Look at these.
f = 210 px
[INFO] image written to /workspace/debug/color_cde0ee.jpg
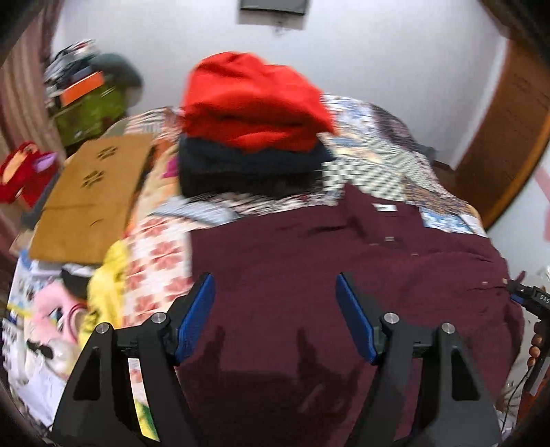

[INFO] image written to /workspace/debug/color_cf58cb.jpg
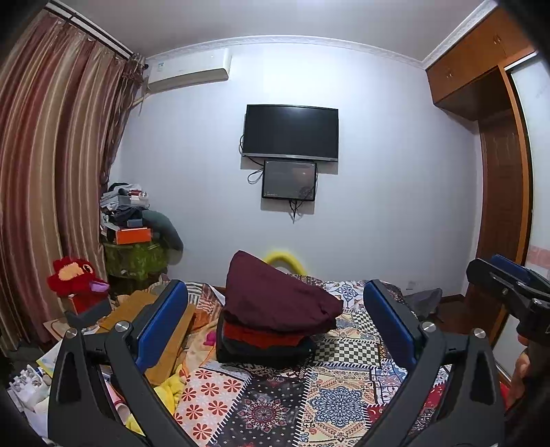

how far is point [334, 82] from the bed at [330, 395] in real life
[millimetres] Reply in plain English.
Roughly 1963 millimetres.

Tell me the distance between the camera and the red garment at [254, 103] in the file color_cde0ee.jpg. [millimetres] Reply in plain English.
The camera is 217 millimetres from the red garment at [254, 103] in the file color_cde0ee.jpg.

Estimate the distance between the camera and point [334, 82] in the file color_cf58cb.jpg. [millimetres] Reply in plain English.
Looks like 1466 millimetres.

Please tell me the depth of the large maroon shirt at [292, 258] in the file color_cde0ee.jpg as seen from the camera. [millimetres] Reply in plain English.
248 millimetres, roughly.

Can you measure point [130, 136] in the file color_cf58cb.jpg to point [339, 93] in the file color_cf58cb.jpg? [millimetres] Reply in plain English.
It's about 2016 millimetres.

